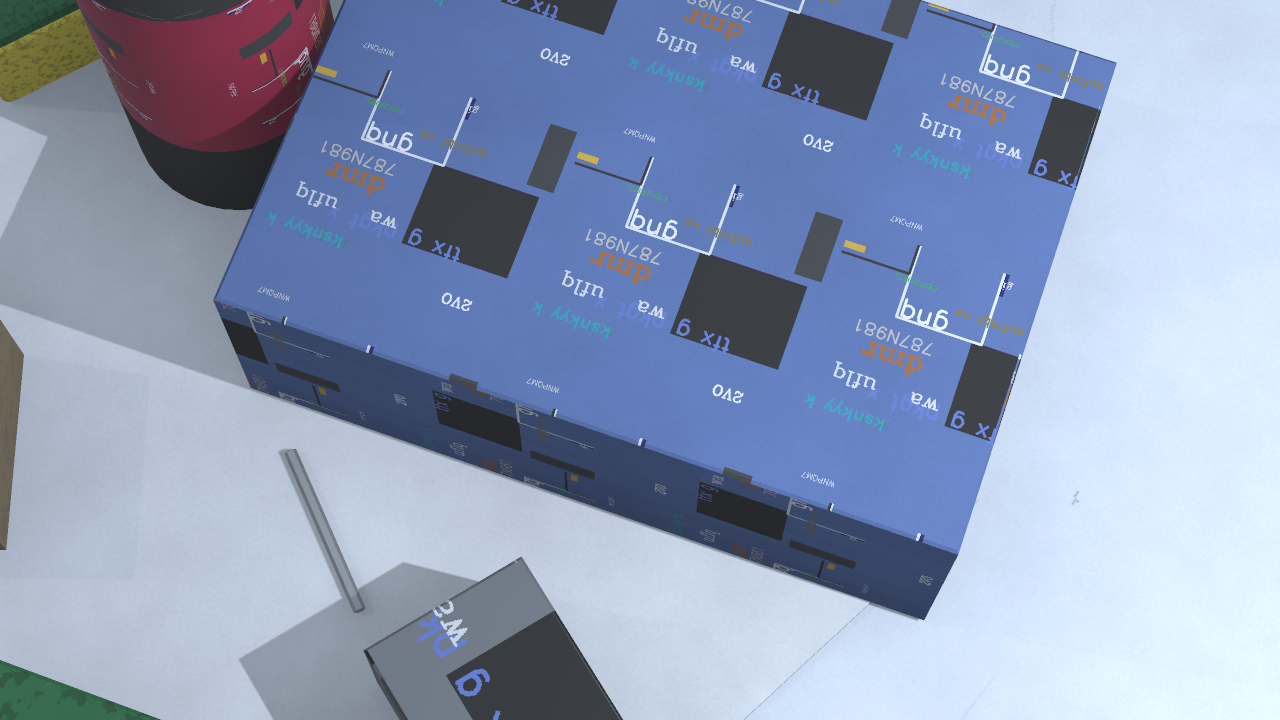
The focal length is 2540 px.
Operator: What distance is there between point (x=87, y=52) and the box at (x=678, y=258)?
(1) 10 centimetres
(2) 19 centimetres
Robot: 2
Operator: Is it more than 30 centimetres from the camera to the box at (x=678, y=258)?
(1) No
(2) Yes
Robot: 2
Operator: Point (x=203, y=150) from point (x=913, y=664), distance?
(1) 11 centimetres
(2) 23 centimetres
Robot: 2
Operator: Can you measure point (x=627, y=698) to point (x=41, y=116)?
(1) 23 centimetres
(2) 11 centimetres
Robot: 1
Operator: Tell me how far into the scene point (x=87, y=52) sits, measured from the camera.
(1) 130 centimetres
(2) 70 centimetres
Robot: 2
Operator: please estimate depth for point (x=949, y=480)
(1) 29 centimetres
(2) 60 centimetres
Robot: 2
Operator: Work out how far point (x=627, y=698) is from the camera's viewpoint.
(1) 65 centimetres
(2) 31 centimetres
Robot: 1
